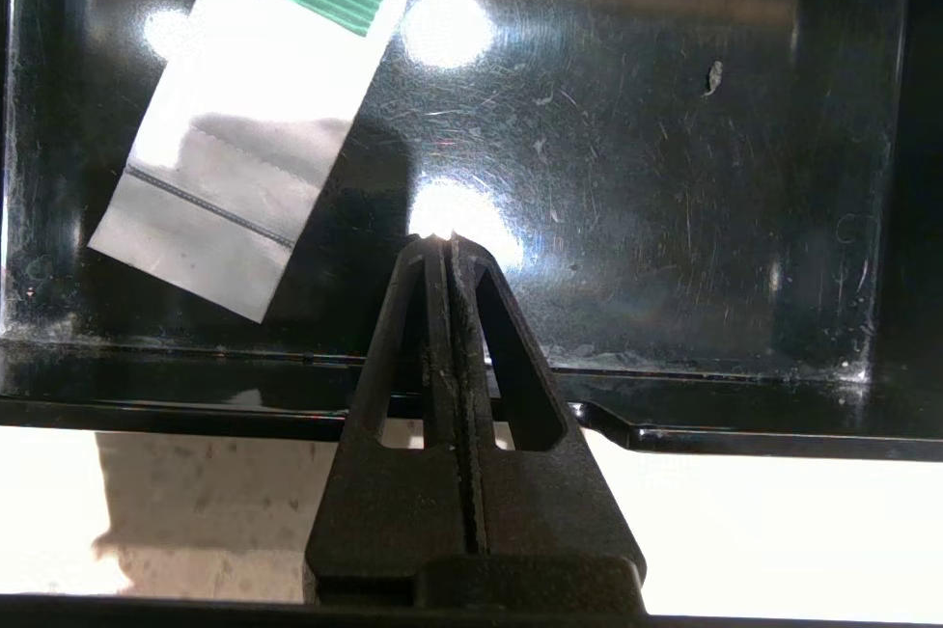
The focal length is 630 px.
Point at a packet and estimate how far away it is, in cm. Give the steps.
Pixel: (256, 117)
Opposite edges: (176, 50), (350, 130)
Apparent size = √((350 - 176)² + (130 - 50)²) = 192 px
Actual size ≈ 4.0 cm
Depth = focal length · actual size / apparent size = 630 · 4.0 / 192 = 13.1 cm
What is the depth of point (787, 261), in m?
0.144
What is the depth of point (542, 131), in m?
0.139
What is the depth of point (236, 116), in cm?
13.5
